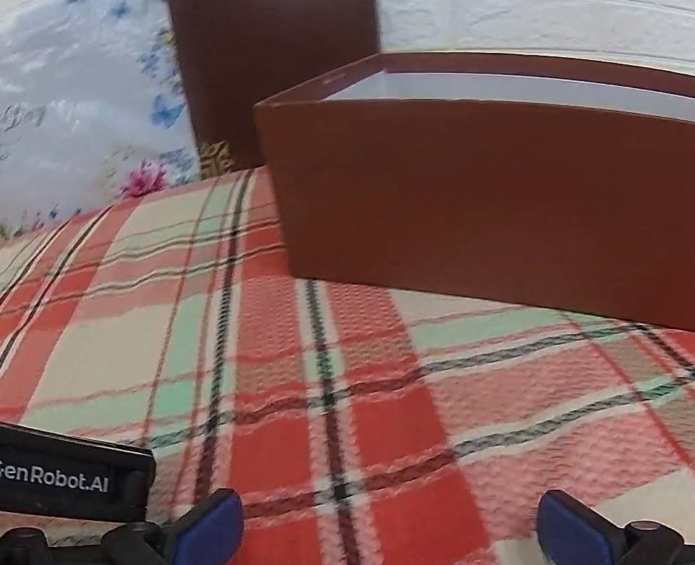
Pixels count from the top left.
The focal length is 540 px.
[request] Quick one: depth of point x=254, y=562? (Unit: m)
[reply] 0.143 metres
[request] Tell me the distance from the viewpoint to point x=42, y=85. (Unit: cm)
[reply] 47.8 centimetres
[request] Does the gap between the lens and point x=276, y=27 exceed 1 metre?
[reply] no
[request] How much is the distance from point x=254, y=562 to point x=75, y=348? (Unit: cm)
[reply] 19.2 centimetres
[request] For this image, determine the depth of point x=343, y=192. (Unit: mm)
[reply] 265 millimetres
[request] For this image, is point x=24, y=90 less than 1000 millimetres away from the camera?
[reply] yes
